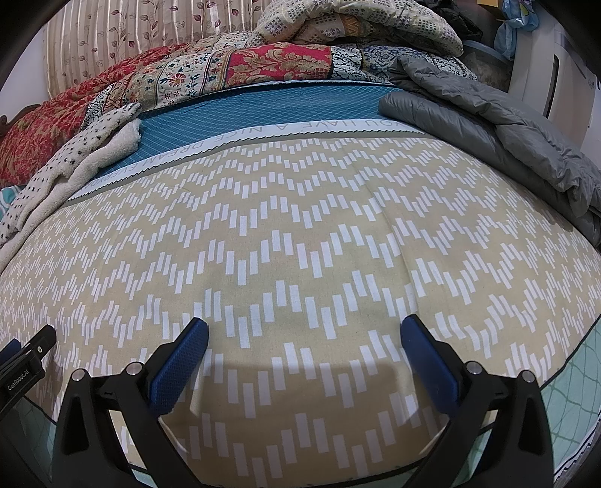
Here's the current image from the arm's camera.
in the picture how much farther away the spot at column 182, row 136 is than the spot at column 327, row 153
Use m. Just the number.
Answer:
0.078
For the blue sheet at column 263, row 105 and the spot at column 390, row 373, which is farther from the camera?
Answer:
blue sheet at column 263, row 105
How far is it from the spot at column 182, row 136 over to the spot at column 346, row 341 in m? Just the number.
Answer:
0.349
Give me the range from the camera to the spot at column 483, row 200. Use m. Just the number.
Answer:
0.154
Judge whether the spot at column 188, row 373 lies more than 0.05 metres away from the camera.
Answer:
yes
